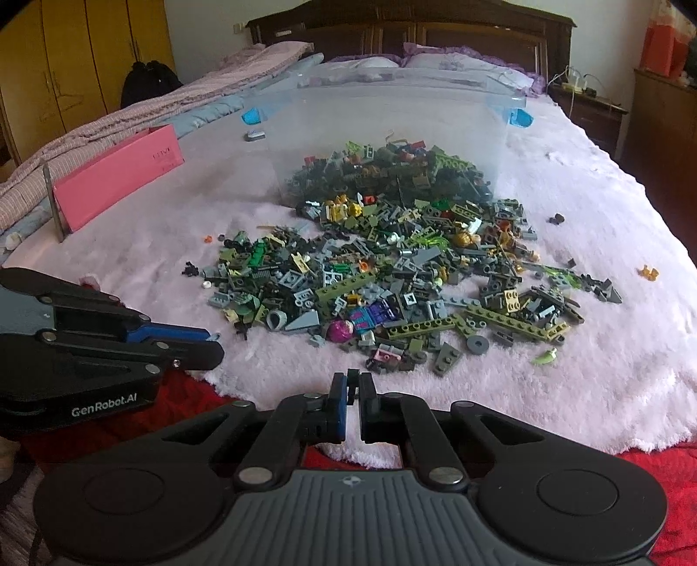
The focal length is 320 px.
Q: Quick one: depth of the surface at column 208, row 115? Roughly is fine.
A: Roughly 101 centimetres from the viewpoint.
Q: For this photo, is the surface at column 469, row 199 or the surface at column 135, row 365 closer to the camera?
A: Going with the surface at column 135, row 365.
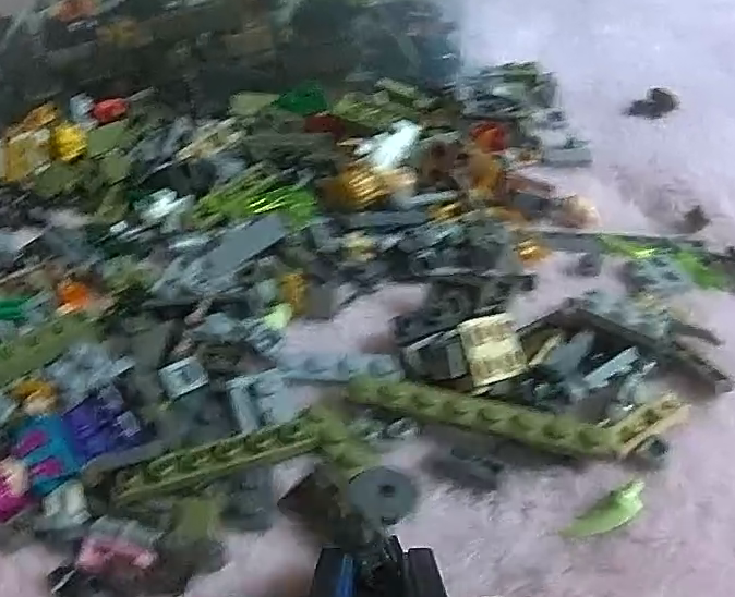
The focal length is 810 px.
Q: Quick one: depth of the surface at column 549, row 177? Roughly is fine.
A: Roughly 28 centimetres from the viewpoint.
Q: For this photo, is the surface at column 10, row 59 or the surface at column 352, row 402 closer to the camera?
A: Going with the surface at column 352, row 402.
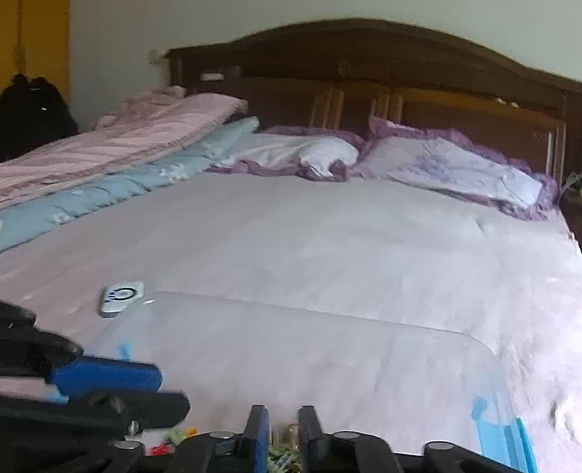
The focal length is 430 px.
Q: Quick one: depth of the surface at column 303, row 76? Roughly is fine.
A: Roughly 195 centimetres from the viewpoint.
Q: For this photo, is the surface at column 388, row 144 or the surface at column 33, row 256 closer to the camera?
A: Going with the surface at column 33, row 256.
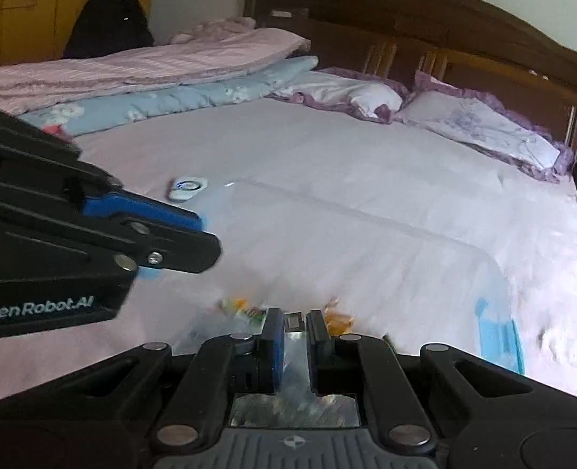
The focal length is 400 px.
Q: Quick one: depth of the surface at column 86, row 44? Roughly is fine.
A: Roughly 208 centimetres from the viewpoint.
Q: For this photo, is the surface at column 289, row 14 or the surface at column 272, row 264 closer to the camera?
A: Going with the surface at column 272, row 264.
